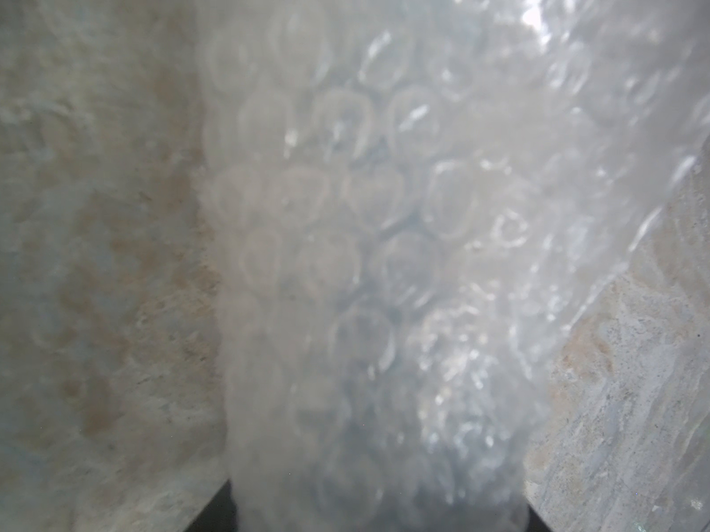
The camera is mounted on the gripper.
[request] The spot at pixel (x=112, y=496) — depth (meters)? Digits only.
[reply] 0.089
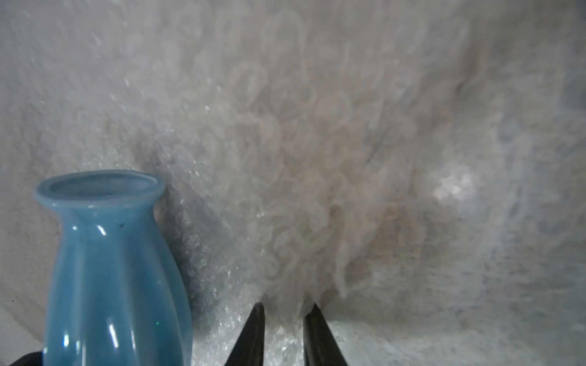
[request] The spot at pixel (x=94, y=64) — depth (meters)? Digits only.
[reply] 0.088
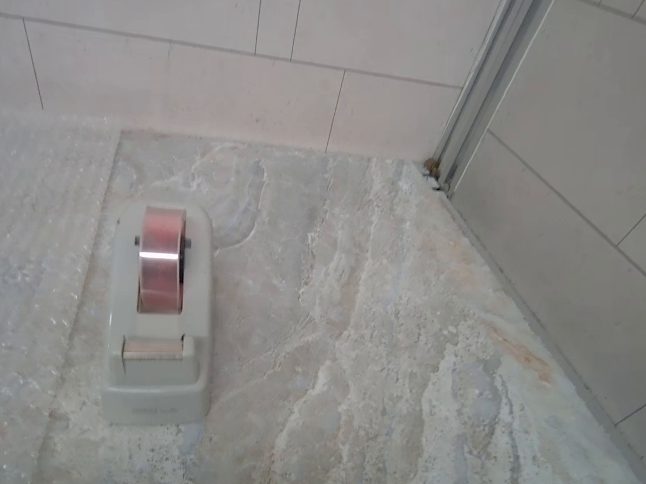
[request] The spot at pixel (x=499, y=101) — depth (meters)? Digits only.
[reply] 0.448
